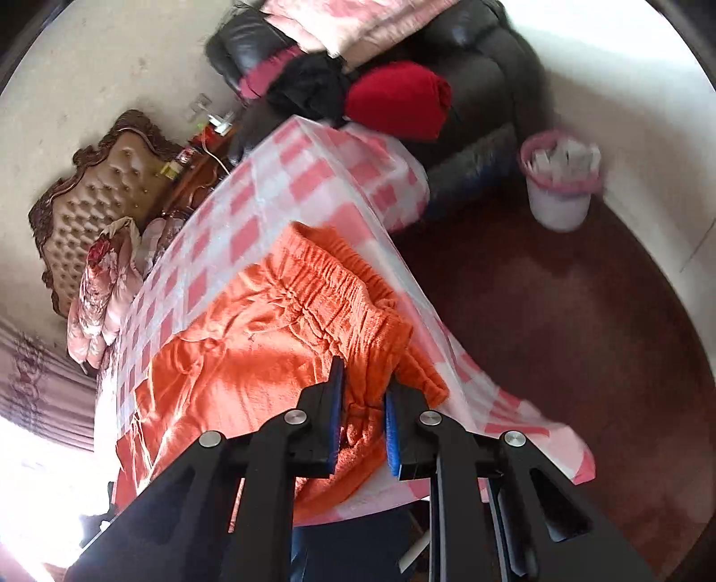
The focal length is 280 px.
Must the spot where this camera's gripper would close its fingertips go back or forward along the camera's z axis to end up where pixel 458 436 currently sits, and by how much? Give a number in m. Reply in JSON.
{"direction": "back", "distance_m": 0.062}

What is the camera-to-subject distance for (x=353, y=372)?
107 mm

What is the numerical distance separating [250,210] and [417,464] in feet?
1.17

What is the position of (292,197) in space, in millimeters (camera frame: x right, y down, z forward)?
(-75, -113, 288)

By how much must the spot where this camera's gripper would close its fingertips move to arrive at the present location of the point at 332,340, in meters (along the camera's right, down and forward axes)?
(-0.016, -0.014, 0.020)

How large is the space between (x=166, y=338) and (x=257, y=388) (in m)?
0.29

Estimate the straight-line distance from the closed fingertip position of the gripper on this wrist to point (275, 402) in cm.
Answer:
7.5

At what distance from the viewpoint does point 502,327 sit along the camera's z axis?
2.180 feet

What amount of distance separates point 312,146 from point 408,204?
13.10 inches

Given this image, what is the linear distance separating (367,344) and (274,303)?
11.0cm

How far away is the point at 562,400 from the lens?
20.22 inches

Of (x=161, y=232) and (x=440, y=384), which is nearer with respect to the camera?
(x=440, y=384)

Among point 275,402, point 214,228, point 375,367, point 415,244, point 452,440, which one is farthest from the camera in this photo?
point 415,244

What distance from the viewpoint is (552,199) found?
538 mm

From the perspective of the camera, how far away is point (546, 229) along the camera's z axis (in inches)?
26.56

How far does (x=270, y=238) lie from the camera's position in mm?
278

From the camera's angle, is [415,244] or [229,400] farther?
[415,244]

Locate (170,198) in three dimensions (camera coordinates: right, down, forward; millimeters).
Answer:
(-876, -463, 998)

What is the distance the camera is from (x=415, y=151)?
22.22 inches

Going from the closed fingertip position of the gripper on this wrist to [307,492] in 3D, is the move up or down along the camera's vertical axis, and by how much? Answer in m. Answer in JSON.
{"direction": "down", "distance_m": 0.068}

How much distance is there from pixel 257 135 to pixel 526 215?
801 mm

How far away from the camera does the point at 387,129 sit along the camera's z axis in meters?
0.49

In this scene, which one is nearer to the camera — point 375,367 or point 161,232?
point 375,367

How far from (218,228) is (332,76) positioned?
0.43 meters

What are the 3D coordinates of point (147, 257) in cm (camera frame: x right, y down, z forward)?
(-111.1, -21.4, 112.9)

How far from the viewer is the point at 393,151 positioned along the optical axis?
519 mm

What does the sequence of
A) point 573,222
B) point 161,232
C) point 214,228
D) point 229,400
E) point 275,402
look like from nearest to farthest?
1. point 275,402
2. point 229,400
3. point 214,228
4. point 573,222
5. point 161,232
